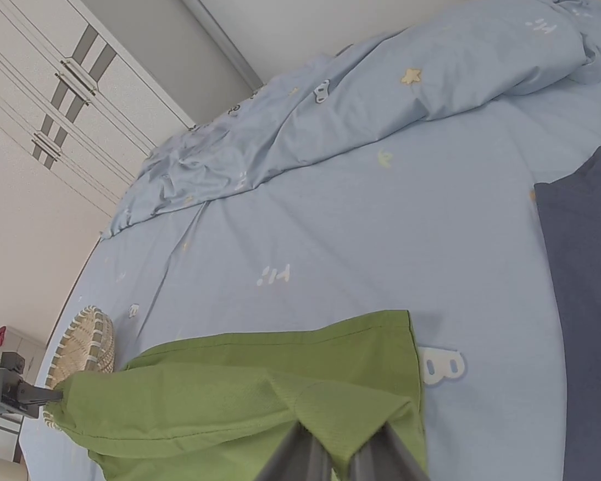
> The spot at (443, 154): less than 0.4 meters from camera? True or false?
true
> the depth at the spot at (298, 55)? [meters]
1.330 meters
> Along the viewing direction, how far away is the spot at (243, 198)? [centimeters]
56.2 centimeters
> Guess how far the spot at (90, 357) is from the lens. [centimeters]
42.0 centimeters
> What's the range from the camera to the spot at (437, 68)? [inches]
14.1 inches
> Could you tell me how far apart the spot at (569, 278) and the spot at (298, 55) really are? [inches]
60.4 inches
